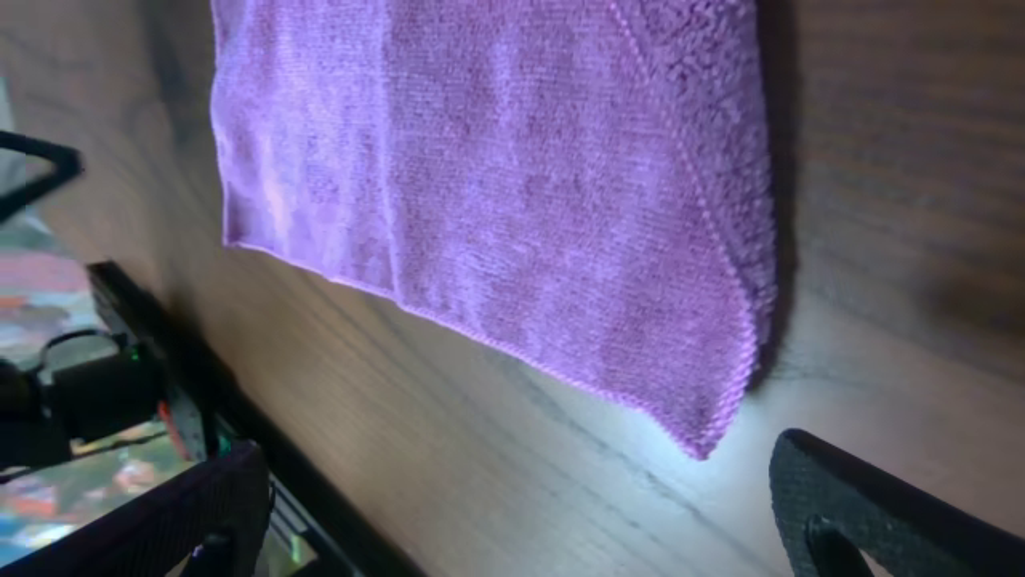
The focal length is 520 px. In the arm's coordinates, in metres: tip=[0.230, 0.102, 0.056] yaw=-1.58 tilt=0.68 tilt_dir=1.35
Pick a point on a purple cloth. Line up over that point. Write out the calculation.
Purple cloth: at (492, 154)
Spot straight below the gripper: (655, 359)
Error right in the picture ≈ -0.060 m
Error up in the picture ≈ 0.052 m
Picture right, in the arm's axes = (cos(yaw), sin(yaw)) = (cos(-1.58), sin(-1.58)) = (-0.009, -1.000)
Picture up, in the arm's axes = (-sin(yaw), cos(yaw)) = (1.000, -0.009)
Move = error right × picture right + error up × picture up = -0.060 × (-0.009, -1.000) + 0.052 × (1.000, -0.009) = (0.053, 0.060) m
Target = tip + move = (0.230, 0.102) + (0.053, 0.060) = (0.283, 0.162) m
Length of the move = √(0.053² + 0.060²) = 0.080 m
Lined up before moving (within 0.02 m)? 0.080 ≥ 0.02, so no
